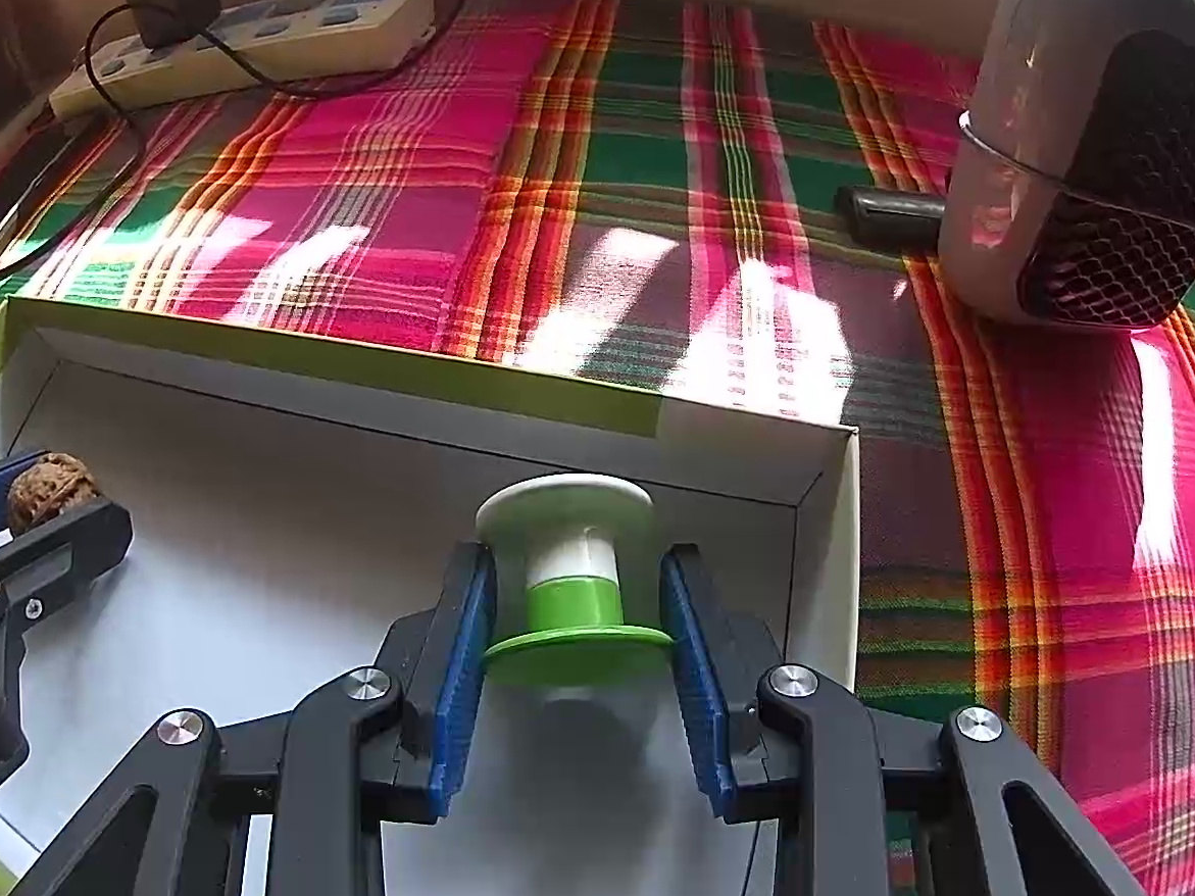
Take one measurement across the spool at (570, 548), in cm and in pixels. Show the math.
Real size ≈ 3.7 cm
Endpoints: (565, 474), (580, 685)
Size in the image = √((580 - 565)² + (685 - 474)²) = 212 px
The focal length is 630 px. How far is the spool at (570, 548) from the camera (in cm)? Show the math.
Distance from the camera = focal length × real size / size in the image = 630 × 3.7 / 212 = 11.0 cm
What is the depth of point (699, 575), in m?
0.10
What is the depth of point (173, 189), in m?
0.21
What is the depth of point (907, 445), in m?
0.15
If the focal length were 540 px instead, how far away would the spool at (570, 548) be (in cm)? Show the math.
Distance from the camera = focal length × real size / size in the image = 540 × 3.7 / 212 = 9.4 cm
